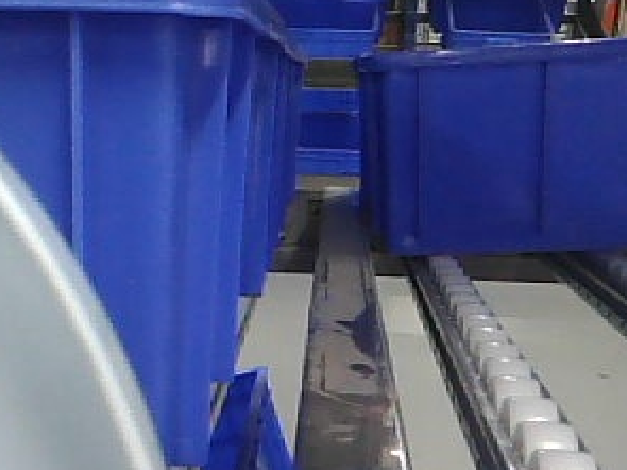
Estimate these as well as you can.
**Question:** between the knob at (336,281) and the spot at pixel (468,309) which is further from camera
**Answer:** This image doesn't seem to have a knob in it.

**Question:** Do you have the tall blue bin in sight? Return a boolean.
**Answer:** true

